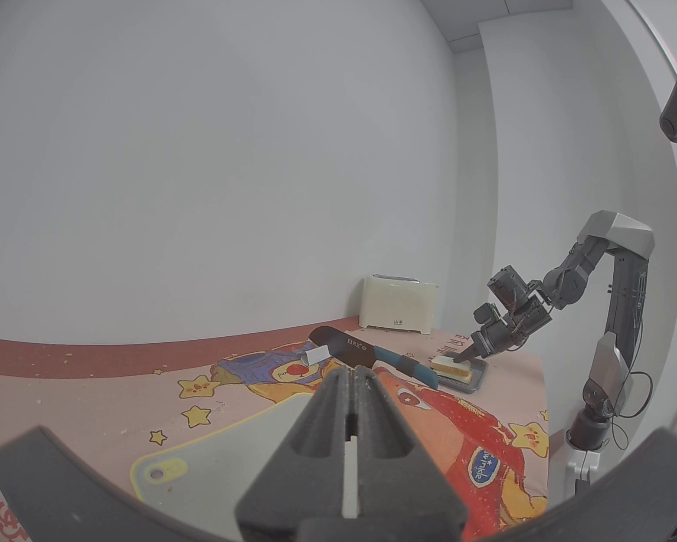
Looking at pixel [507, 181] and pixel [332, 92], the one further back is pixel [507, 181].
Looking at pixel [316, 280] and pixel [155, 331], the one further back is pixel [316, 280].
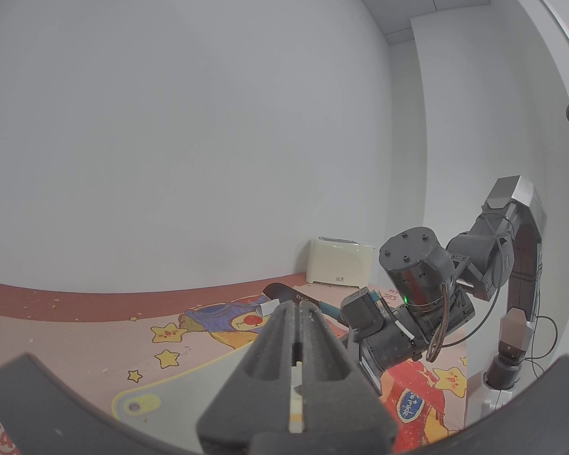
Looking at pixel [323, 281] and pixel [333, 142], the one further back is pixel [333, 142].
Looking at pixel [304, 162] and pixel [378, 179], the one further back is pixel [378, 179].
